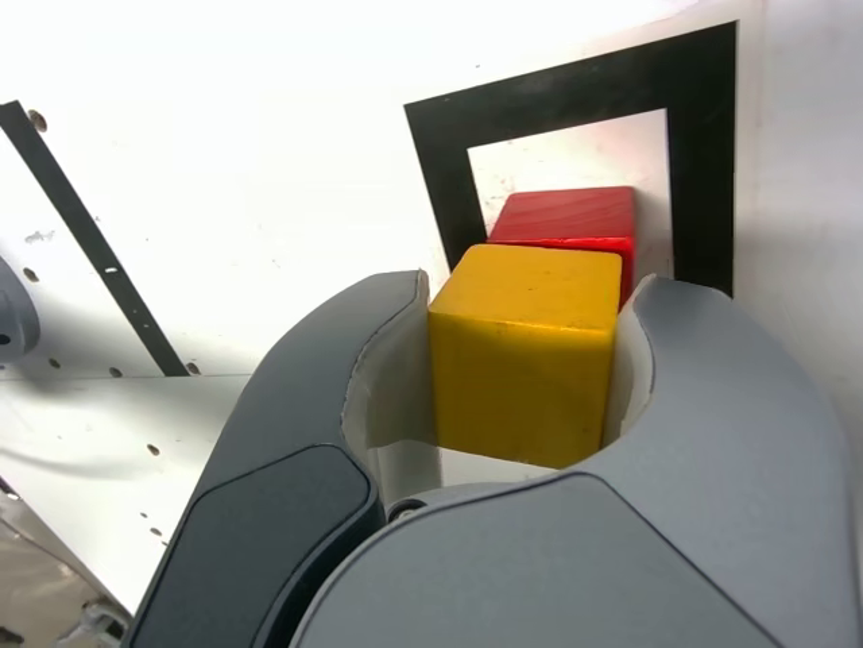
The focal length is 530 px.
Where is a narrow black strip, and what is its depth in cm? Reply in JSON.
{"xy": [97, 249], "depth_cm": 26.2}
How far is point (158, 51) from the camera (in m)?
0.192
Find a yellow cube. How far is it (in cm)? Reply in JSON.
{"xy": [522, 317], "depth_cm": 10.7}
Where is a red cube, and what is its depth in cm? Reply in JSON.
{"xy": [573, 219], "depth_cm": 15.3}
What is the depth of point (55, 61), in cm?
20.8
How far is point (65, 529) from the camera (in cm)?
49.1
